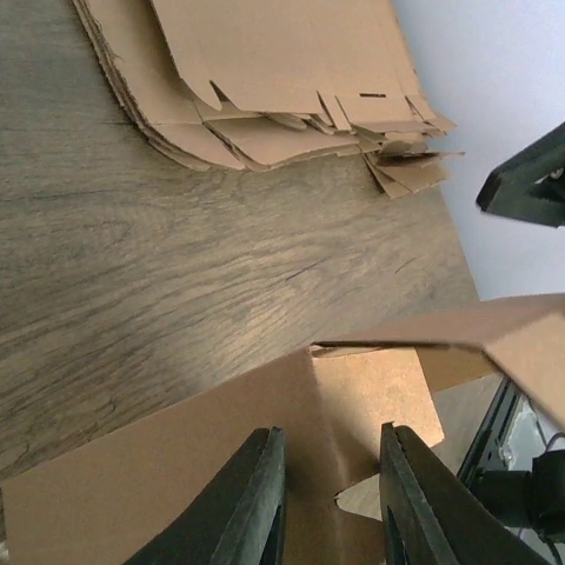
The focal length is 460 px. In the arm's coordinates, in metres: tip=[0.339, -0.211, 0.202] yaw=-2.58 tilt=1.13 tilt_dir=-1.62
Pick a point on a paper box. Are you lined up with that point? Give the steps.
Paper box: pixel (98, 500)
Spot straight below the gripper: (332, 454)
Gap right in the image ≈ -0.003 m
Gap up in the image ≈ -0.011 m
Image right, in the arm's axes = (cos(yaw), sin(yaw)) = (cos(-2.58), sin(-2.58)) = (-0.846, -0.533)
Image up, in the arm's axes = (-sin(yaw), cos(yaw)) = (0.533, -0.846)
Move = gap right × image right + gap up × image up = -0.003 × (-0.846, -0.533) + (-0.011) × (0.533, -0.846) = (-0.003, 0.011) m
New position = tip + move = (0.339, -0.211) + (-0.003, 0.011) = (0.336, -0.200) m
Length of the move = √((-0.003)² + 0.011²) = 0.011 m
Lined up (within 0.02 m)? 0.011 < 0.02, so yes
